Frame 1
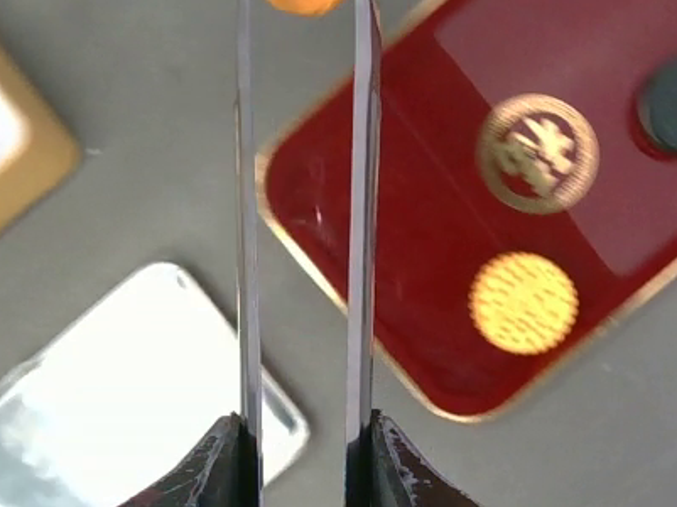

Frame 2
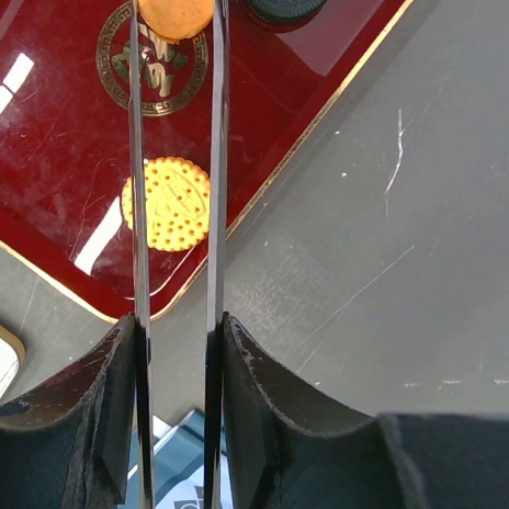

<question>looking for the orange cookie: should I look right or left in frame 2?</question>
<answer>left</answer>
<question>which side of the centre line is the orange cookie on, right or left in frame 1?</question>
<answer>right</answer>
